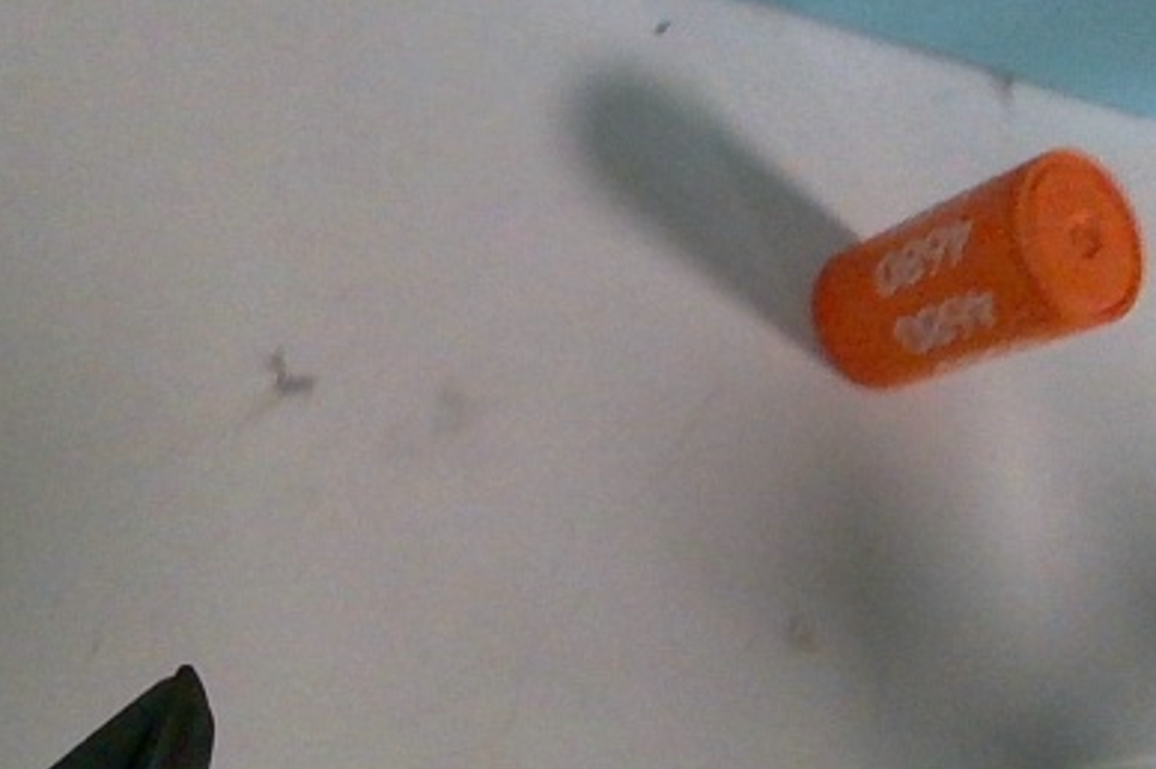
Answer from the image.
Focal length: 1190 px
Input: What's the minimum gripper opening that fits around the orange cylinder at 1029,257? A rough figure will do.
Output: That'd be about 4cm.
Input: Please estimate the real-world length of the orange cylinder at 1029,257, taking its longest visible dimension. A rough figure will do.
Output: It measures roughly 9cm.
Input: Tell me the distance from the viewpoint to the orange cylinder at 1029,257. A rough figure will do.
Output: The camera is 28cm from the orange cylinder at 1029,257.
